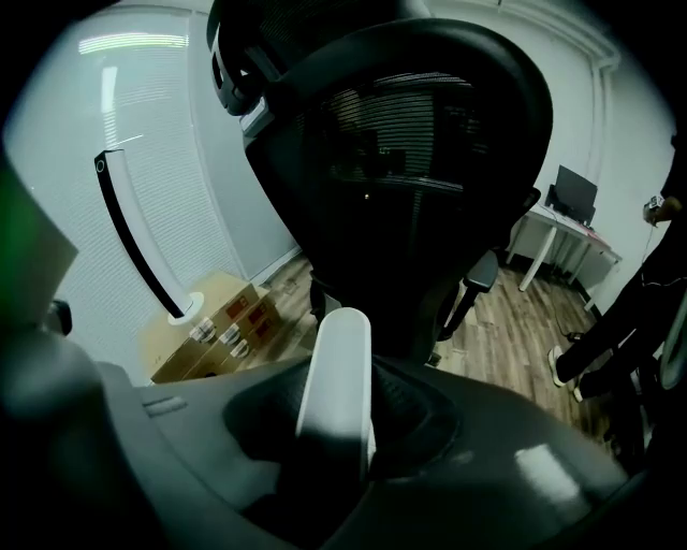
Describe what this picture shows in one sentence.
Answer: A fisheye view shows a black mesh-backed office chair up close, with cardboard boxes and a tall white and black object to the left, and a desk with a monitor and a partly visible person to the right.
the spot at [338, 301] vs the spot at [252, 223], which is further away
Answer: The spot at [252, 223]
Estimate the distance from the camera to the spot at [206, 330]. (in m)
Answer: 0.618 m
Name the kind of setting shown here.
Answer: An indoor office-like room
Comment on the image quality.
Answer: Fisheye distortion with dark corners and some blur
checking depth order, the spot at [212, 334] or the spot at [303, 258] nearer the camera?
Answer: The spot at [212, 334]
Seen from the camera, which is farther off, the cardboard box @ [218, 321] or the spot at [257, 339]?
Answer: The spot at [257, 339]
